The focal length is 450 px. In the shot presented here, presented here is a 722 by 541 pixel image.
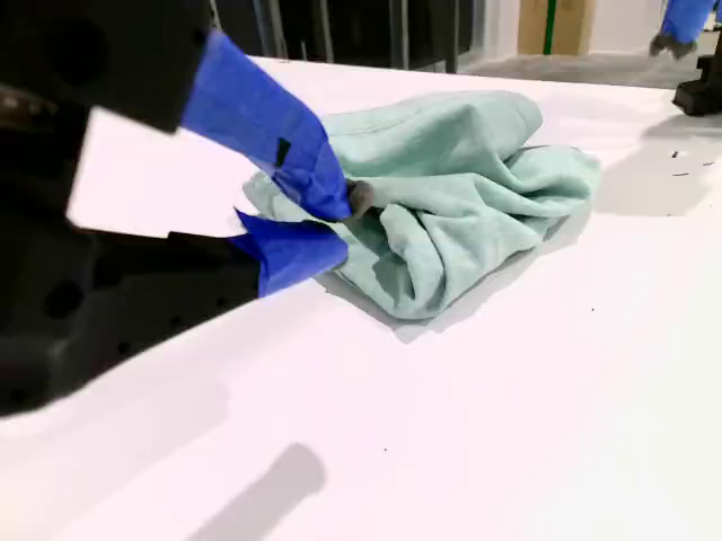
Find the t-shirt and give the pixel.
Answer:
(474, 182)

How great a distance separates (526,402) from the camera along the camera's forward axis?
0.127 meters
